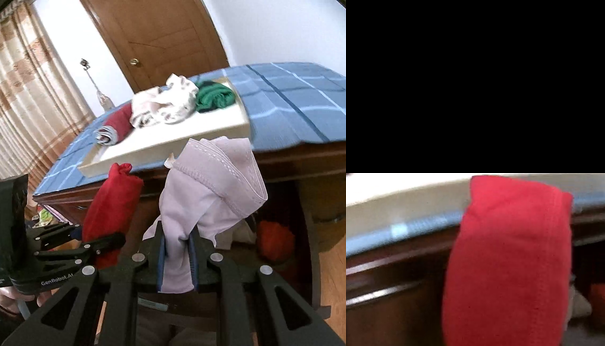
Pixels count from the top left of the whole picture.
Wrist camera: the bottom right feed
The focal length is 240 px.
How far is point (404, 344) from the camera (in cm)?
25.6
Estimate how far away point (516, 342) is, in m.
0.078
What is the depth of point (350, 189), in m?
0.172
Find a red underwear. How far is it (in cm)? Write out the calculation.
Location: (508, 285)
Opposite edges: (442, 328), (560, 342)
Apparent size = √((560 - 442)² + (342 - 328)²) = 119 px
True size ≈ 4.2 cm
Distance = focal length · true size / apparent size = 240 · 4.2 / 119 = 8.5 cm
